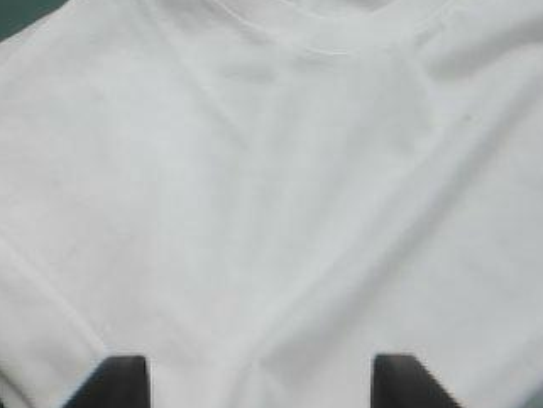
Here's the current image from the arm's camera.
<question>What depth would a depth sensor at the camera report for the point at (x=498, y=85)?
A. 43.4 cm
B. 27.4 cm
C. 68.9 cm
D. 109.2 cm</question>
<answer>A. 43.4 cm</answer>
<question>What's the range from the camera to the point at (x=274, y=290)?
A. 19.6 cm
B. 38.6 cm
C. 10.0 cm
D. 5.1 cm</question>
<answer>B. 38.6 cm</answer>
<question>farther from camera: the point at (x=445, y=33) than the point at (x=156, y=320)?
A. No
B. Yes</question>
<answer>B. Yes</answer>
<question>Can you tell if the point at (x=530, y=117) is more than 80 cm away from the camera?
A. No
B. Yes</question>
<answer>A. No</answer>
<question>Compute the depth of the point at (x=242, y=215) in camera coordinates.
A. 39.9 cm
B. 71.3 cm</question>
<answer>A. 39.9 cm</answer>
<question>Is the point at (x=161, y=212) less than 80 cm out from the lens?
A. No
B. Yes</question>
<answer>B. Yes</answer>
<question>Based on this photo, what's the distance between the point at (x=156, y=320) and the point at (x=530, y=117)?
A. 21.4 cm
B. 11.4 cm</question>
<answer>A. 21.4 cm</answer>
